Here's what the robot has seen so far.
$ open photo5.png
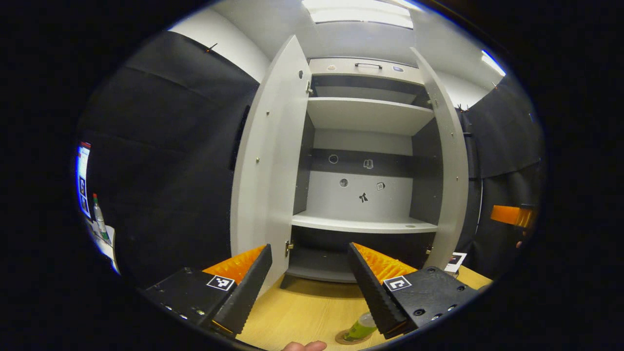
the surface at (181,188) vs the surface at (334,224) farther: surface at (181,188)
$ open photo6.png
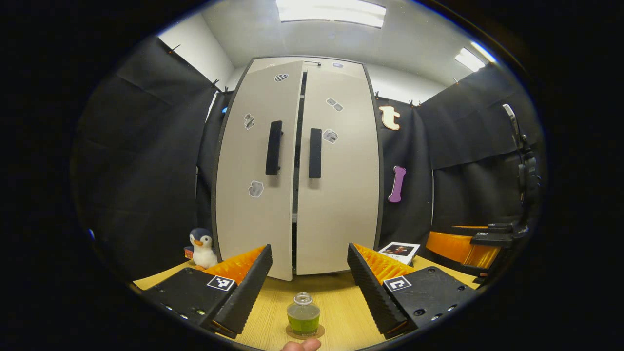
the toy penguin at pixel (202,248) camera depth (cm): 48
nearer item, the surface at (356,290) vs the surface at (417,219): surface at (356,290)
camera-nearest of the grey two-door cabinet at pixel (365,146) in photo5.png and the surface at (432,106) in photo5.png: surface at (432,106) in photo5.png
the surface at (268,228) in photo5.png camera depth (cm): 28
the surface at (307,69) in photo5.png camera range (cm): 43
